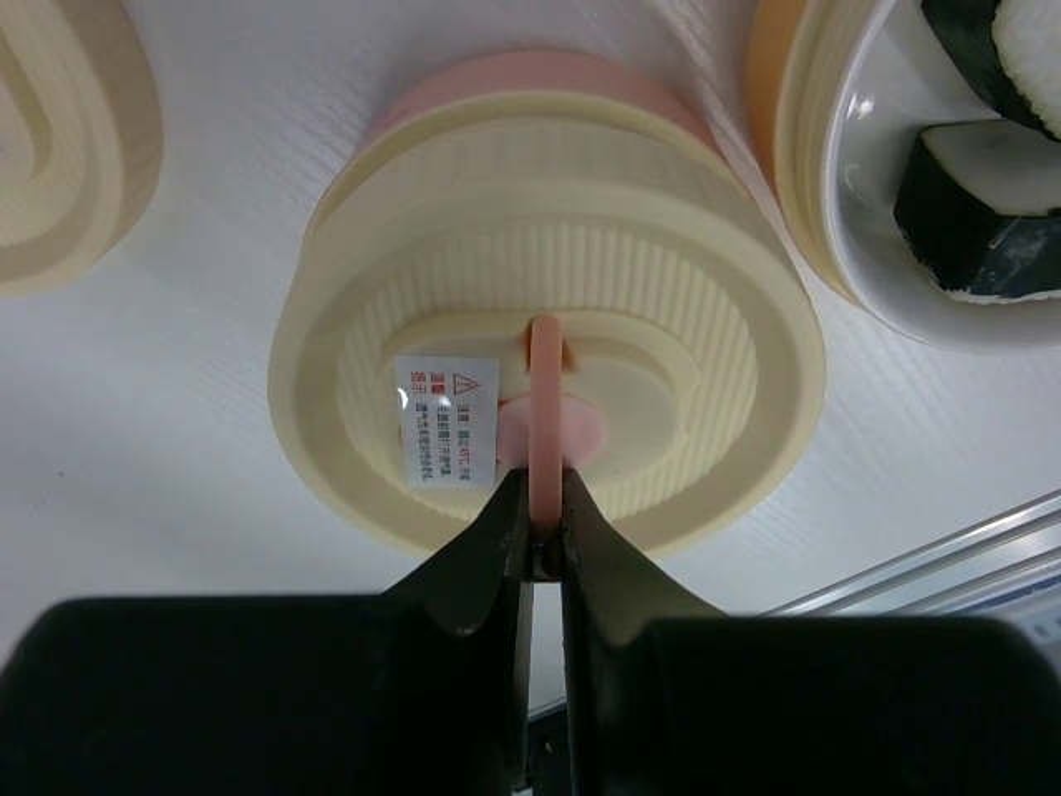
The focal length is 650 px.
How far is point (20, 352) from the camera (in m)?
0.217
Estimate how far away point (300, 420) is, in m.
0.138
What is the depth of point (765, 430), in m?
0.143
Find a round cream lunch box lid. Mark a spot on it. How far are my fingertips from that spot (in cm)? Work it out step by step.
Where the fingertips would meet: pixel (543, 482), depth ≈ 14.9 cm
Round cream lunch box lid: pixel (491, 224), depth ≈ 11.0 cm
Ahead = object depth - fingertip depth = 11.0 - 14.9 = -3.9 cm
Right of the fingertips ≈ -0.9 cm
Down from the fingertips ≈ -4.9 cm
Total distance = sqrt(ahead^2 + right^2 + down^2) = sqrt((-3.9)^2 + (-0.9)^2 + (-4.9)^2) = 6.3 cm
